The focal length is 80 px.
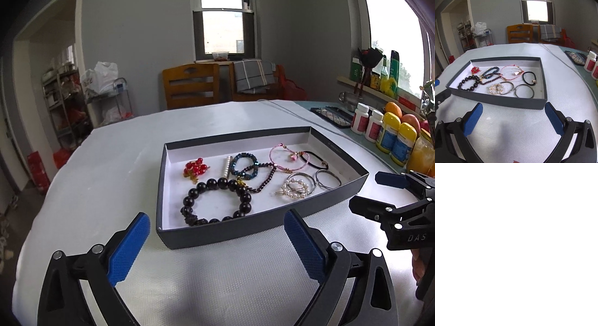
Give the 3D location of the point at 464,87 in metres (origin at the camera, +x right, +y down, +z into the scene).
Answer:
(-0.175, 0.021, 0.218)

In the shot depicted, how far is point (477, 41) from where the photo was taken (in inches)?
47.90

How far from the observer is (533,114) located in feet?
0.49

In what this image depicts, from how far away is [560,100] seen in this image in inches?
6.42

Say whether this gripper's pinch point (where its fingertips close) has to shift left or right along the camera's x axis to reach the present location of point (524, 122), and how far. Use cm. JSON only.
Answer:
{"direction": "right", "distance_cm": 2.1}

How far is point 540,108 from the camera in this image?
14.9cm

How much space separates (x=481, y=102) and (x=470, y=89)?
63 mm

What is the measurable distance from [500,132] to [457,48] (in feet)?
8.85

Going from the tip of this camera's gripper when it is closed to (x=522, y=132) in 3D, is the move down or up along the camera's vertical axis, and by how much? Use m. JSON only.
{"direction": "down", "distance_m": 0.058}

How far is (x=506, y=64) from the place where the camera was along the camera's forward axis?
0.28 metres

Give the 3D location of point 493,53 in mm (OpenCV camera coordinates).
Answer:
(-137, -165, 419)

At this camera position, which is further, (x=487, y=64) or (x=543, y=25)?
(x=543, y=25)

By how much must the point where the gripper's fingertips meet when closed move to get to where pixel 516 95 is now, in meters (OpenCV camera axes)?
(0.006, -0.003, 0.053)

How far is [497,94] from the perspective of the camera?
19.2 cm

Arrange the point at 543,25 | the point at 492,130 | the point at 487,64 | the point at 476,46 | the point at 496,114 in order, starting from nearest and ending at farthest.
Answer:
1. the point at 492,130
2. the point at 496,114
3. the point at 487,64
4. the point at 543,25
5. the point at 476,46

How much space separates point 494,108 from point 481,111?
6.9cm

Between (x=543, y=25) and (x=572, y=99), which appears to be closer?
(x=572, y=99)

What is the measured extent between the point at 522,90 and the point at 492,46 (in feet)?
1.63

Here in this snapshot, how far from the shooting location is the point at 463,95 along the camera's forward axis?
17.5 cm

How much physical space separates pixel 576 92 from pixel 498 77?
241 millimetres

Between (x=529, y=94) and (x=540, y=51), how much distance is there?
294mm

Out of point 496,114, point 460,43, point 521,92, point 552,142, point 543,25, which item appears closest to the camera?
point 552,142

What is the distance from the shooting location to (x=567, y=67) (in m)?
0.26

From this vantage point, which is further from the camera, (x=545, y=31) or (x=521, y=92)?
(x=545, y=31)

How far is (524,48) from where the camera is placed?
1.425ft

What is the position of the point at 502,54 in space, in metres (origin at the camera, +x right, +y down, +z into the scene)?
(-0.076, -0.148, 0.394)

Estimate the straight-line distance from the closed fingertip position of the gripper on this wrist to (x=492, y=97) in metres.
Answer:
0.05
